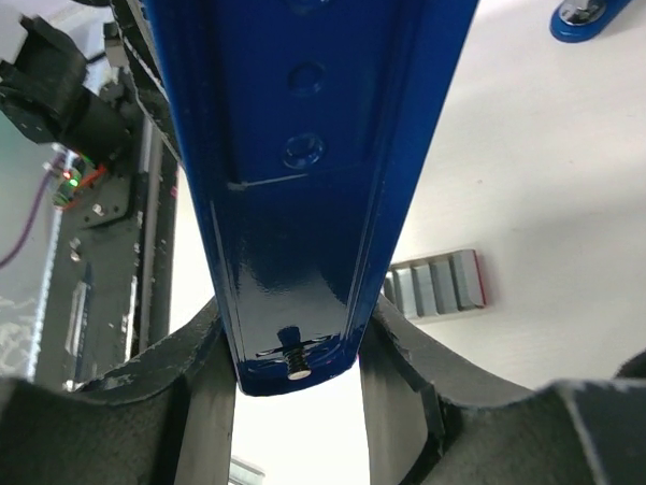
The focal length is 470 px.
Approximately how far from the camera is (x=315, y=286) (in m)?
0.092

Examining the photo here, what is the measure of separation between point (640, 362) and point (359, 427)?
0.161 m

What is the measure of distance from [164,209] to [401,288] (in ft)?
0.834

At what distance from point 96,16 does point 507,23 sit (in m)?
0.559

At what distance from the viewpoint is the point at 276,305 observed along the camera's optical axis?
0.095 meters

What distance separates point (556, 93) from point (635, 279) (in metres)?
0.141

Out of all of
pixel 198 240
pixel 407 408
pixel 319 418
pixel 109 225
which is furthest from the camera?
pixel 109 225

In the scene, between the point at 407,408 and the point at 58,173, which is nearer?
the point at 407,408

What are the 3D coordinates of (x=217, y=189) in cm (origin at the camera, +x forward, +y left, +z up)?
(6.6, 1.5, 0.8)

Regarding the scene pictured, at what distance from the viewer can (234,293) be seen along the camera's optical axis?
3.50 inches

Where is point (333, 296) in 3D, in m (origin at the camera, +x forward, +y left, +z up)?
(0.097, -0.002, -0.011)

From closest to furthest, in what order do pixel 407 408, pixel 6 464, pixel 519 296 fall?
pixel 6 464 < pixel 407 408 < pixel 519 296

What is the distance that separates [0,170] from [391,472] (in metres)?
0.676

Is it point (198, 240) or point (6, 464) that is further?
point (198, 240)

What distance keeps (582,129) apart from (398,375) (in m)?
0.301

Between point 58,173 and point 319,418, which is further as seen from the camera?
point 58,173

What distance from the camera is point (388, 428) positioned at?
9.2 centimetres

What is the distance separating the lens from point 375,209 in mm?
77

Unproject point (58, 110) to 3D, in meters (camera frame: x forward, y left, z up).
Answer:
(0.397, 0.232, 0.116)

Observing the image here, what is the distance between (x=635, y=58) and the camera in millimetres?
319

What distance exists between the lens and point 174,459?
0.065 m

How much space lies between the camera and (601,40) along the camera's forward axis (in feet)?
1.093

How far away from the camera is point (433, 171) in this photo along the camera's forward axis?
1.139 feet
